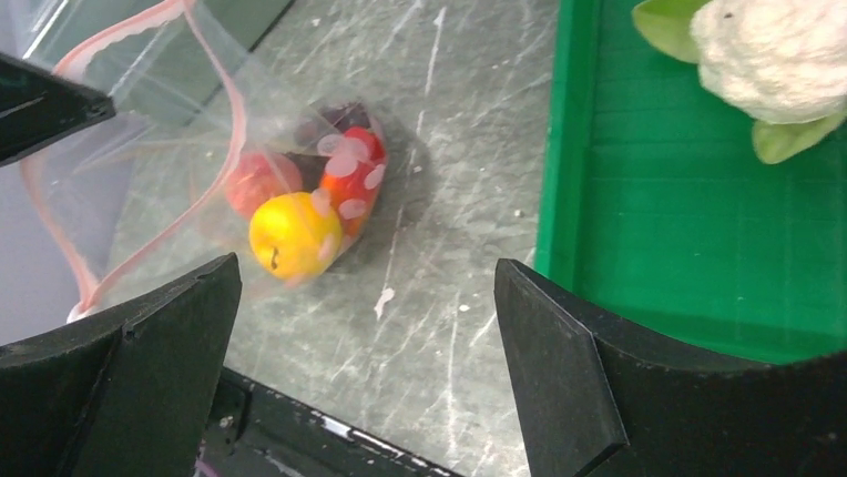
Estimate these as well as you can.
Is the target, the cauliflower near (783, 33), left or right of where the fingers are?
=> Right.
How far apart sideways are the gripper tips and the green tray near (683, 222), and in what direction?
=> Right 22.2 centimeters.
How far does the hand need to go straight ahead to be even with the cauliflower near (783, 33)?
=> ~17.2 centimeters.
